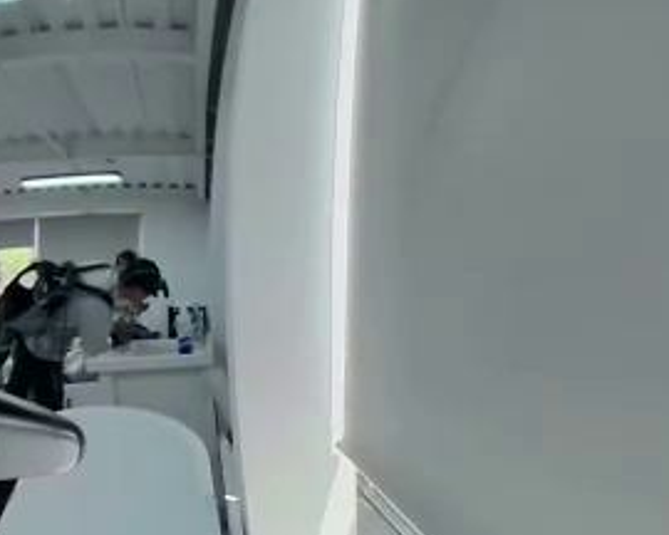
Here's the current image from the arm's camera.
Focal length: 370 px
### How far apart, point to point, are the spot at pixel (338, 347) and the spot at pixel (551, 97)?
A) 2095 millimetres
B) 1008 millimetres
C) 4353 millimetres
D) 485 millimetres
D) 485 millimetres

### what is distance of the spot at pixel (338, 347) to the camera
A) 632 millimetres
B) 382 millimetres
A) 632 millimetres

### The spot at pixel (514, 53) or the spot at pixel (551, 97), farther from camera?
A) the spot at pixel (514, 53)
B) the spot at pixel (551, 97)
A) the spot at pixel (514, 53)

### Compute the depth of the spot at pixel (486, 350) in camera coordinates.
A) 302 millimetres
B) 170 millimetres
A) 302 millimetres

